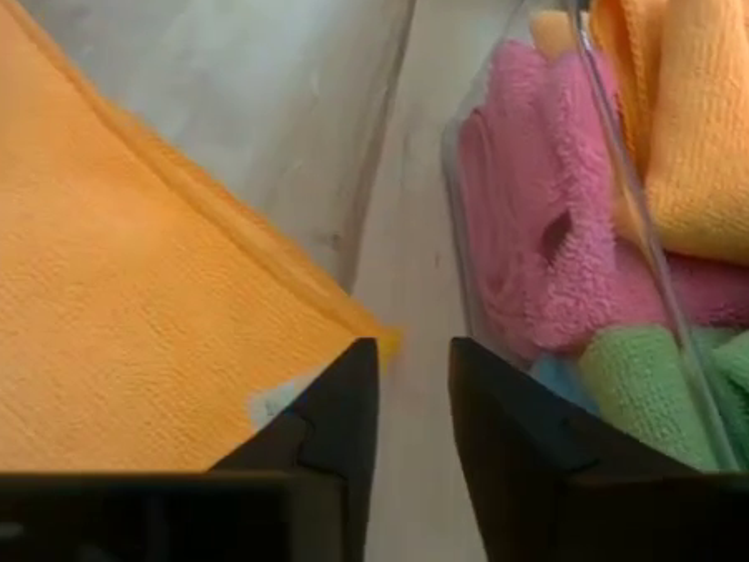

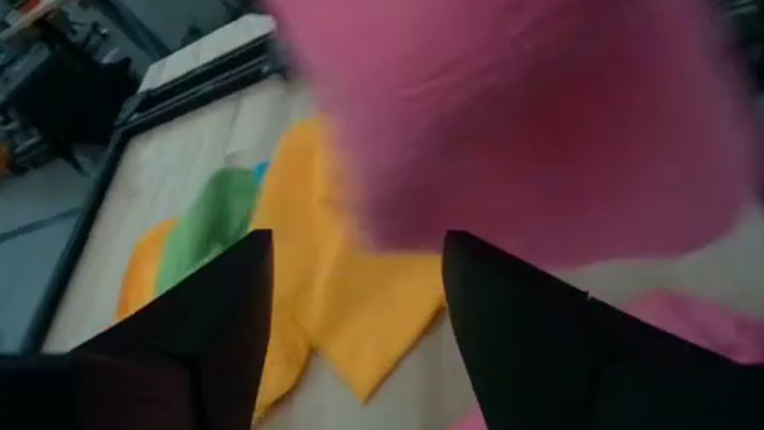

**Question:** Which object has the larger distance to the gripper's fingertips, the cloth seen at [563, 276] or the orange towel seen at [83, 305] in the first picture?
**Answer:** the orange towel

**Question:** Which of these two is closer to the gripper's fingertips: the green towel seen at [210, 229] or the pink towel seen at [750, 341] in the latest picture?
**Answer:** the pink towel

